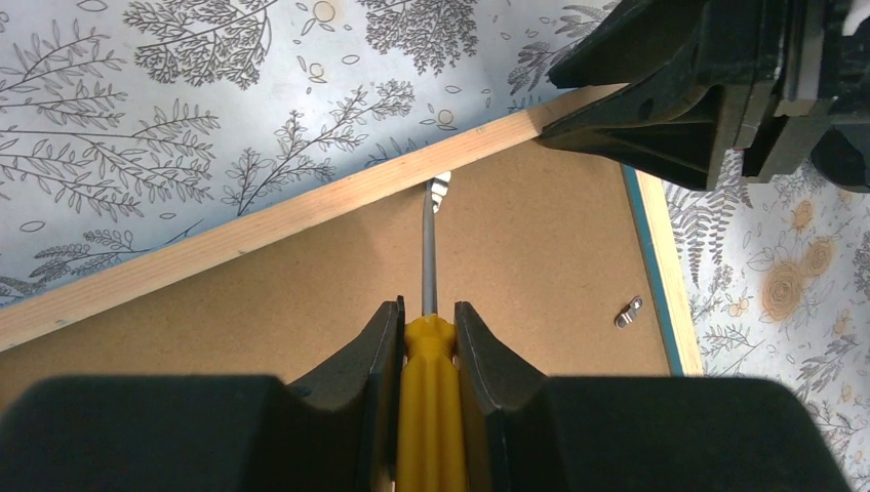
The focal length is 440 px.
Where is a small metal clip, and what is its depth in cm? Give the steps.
Position in the image: (626, 317)
Edges: (618, 326), (641, 300)
Size in pixels = √((641 - 618)² + (326 - 300)²) = 35 px
Real size ≈ 2.1 cm
Depth = focal length × real size / size in pixels = 440 × 2.1 / 35 = 26.4 cm
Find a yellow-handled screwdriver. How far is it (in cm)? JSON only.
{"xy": [430, 460], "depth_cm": 8.6}
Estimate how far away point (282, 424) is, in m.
0.04
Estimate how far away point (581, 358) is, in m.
0.26
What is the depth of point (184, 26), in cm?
18.0
